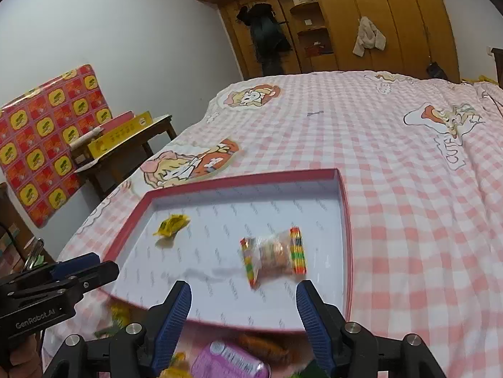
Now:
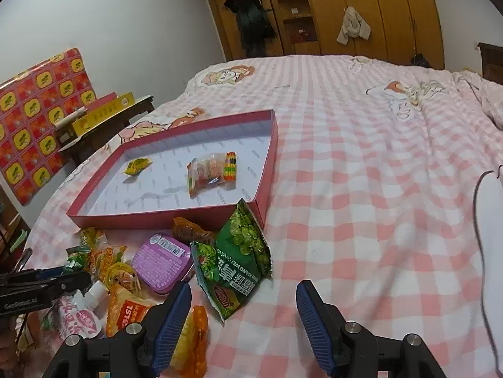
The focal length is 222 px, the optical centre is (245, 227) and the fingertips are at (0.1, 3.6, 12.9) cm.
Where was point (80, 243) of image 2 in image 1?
[113, 323]
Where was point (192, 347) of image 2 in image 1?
out of view
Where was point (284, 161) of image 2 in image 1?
[355, 241]
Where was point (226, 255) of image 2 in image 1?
out of view
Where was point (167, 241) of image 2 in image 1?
[233, 352]
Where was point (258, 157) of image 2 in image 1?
[324, 232]
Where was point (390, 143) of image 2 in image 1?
[453, 208]
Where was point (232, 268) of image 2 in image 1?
out of view
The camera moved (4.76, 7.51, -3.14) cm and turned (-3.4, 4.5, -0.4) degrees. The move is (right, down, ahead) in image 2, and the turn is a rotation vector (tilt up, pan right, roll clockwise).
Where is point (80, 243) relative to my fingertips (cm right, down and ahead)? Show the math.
Match in image 1: (113, 323)
Lens distortion: too large to triangulate
Estimated depth ≈ 22.7 cm
Right of the camera ≈ -21.1 cm
Down from the camera ≈ 2.0 cm
From the fingertips = (right, down, depth) - fingertips = (-21.1, 2.0, 22.7) - (0.1, 3.6, 12.9) = (-21.2, -1.6, 9.8) cm
Between the fingers? no
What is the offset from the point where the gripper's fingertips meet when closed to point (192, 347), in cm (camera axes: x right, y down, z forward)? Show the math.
Match in image 1: out of view, so can't triangulate
Estimated depth ≈ 12.3 cm
Right of the camera ≈ -3.3 cm
Down from the camera ≈ 7.6 cm
From the fingertips = (right, down, depth) - fingertips = (-3.3, 7.6, 12.3) - (0.1, 3.6, 12.9) = (-3.4, 4.0, -0.6) cm
Between the fingers? no
